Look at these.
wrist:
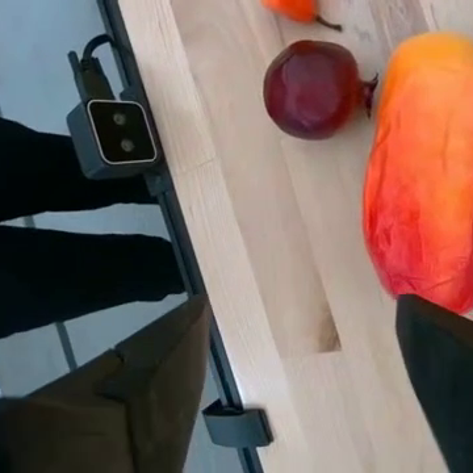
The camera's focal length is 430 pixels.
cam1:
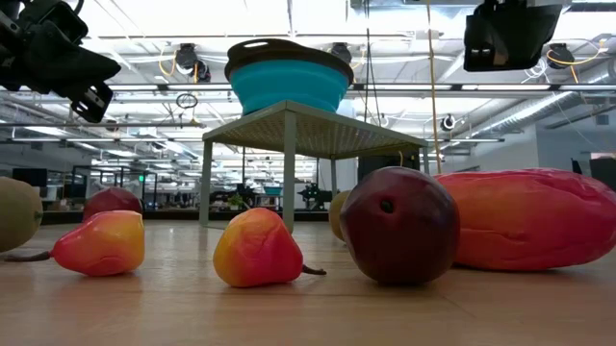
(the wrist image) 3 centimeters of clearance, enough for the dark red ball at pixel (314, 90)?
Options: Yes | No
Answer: No
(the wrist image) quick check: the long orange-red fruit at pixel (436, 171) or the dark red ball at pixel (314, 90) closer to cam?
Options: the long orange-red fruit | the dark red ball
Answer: the long orange-red fruit
